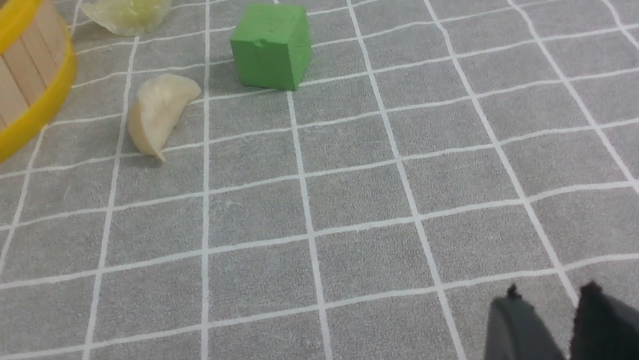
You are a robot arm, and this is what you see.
Input: Please tell me the depth of point 80,143 as seen from the camera. No need to be exact.
Output: approximately 37 cm
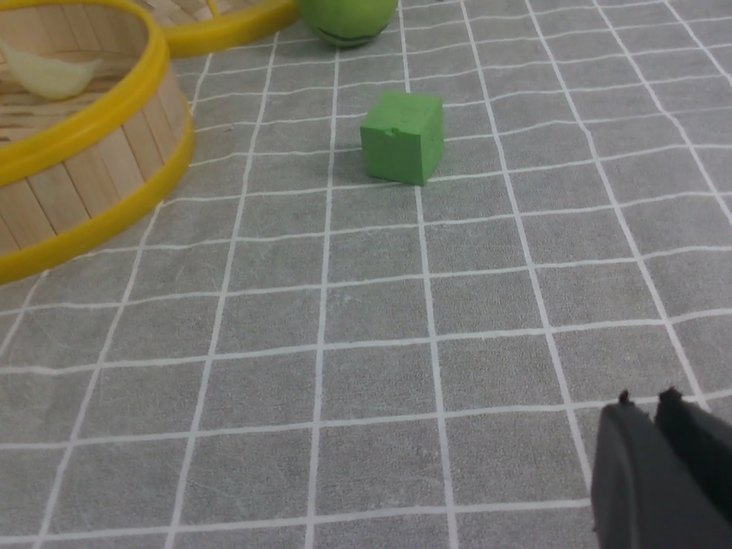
Input: Please tell me the depth of point 352,244 as seen from the camera. No need to be exact.
Output: approximately 35 cm
